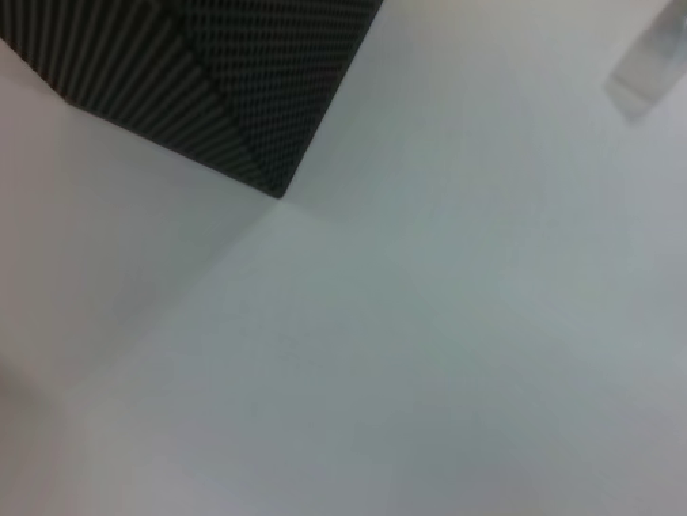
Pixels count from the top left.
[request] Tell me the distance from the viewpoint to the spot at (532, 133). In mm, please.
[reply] It's roughly 221 millimeters from the lens.
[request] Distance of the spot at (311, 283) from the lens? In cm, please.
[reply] Maybe 21.7 centimeters.
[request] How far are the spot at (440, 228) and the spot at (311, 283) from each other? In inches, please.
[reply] My estimate is 1.4 inches.
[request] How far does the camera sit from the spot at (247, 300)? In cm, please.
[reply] 21.8 centimeters.
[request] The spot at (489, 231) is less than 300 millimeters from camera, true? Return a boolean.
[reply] True
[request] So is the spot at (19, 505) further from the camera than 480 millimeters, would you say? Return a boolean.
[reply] False
